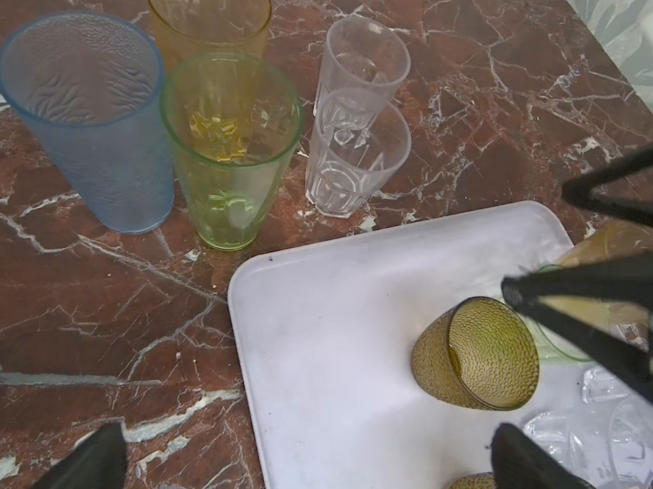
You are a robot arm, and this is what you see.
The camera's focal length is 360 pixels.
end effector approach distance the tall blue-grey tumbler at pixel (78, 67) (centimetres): 19.8
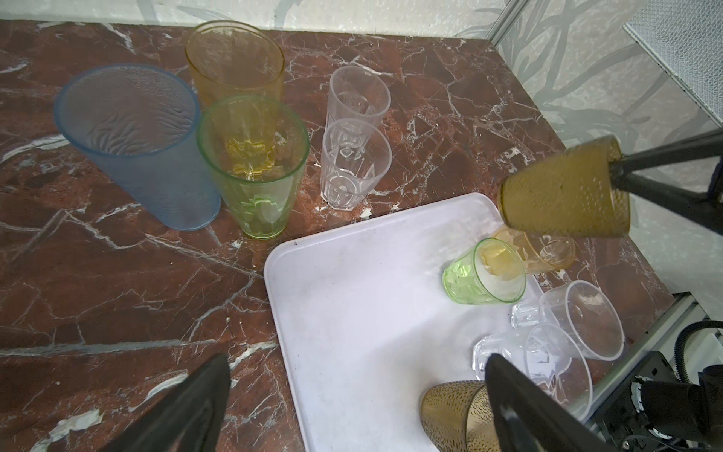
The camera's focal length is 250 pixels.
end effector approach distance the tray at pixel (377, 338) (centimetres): 15.2
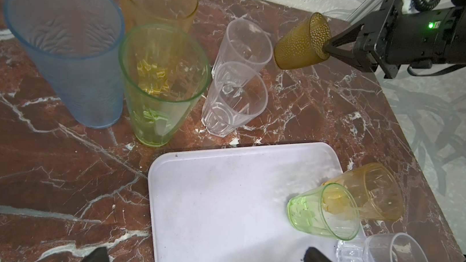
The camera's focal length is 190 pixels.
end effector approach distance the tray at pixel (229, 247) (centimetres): 12.8
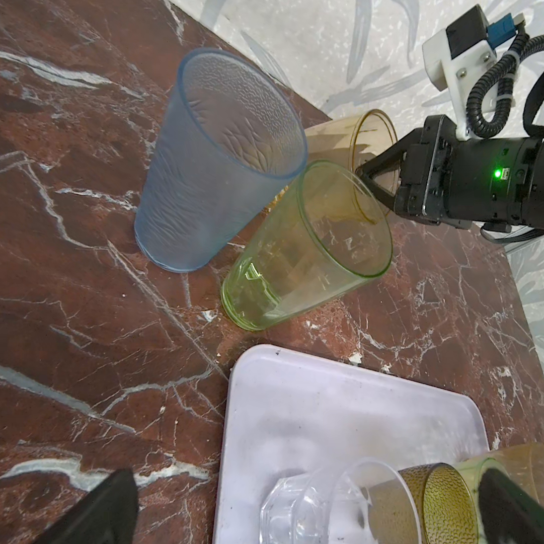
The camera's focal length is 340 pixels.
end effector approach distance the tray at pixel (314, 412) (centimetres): 17.6
